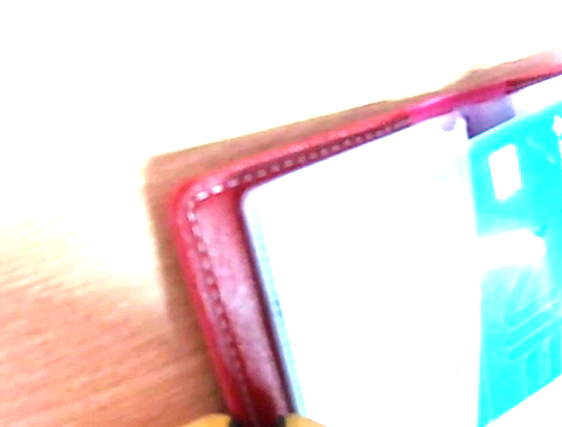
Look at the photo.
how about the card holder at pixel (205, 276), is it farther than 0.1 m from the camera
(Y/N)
N
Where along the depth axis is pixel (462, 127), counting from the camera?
approx. 0.106 m
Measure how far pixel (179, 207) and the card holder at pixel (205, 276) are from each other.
approx. 0.012 m
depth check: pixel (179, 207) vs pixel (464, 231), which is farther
pixel (464, 231)
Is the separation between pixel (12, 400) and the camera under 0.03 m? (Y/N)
N
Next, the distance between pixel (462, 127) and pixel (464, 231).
approx. 0.023 m
